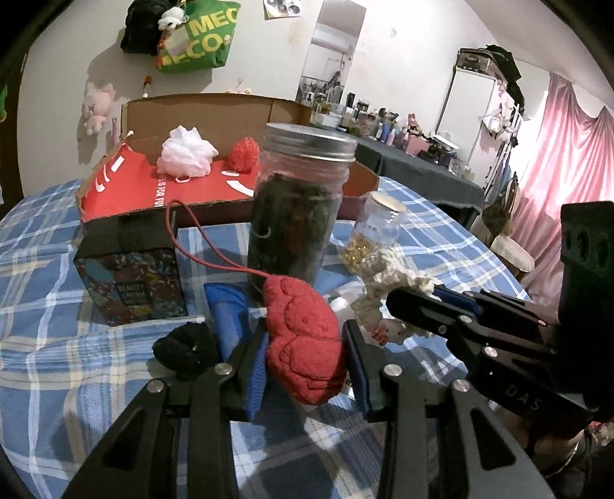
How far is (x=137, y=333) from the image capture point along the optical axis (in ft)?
0.401

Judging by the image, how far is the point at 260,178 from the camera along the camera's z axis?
5.28 inches

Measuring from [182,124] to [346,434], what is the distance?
487 mm

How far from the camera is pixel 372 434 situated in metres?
0.114

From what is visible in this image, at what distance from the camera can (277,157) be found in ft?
0.381

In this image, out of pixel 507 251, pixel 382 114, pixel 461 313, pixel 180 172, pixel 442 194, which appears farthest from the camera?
pixel 507 251

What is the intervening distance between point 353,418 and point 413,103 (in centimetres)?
199.7

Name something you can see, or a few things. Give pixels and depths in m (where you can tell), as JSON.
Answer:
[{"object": "red knitted charm", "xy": [303, 338], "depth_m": 0.099}, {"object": "red pouf", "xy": [244, 154], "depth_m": 0.355}, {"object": "black scrunchie", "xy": [186, 346], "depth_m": 0.106}, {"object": "white mesh pouf", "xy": [188, 152]}, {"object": "open cardboard box", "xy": [184, 192], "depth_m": 0.284}, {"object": "dark patterned box", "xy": [131, 280], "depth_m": 0.110}]

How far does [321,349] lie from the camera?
0.316ft

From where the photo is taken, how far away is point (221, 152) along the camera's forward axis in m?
0.402

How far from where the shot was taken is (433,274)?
26.8 cm

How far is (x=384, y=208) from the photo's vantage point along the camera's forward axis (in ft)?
0.627

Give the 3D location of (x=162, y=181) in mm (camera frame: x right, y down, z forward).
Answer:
(-229, -135, 303)

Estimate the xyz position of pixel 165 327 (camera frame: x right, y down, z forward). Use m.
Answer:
(-0.095, 0.041, 0.134)

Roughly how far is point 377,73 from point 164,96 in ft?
4.819

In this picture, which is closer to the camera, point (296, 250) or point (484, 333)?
point (484, 333)

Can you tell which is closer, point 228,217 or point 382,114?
point 228,217

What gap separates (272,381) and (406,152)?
1.479 metres
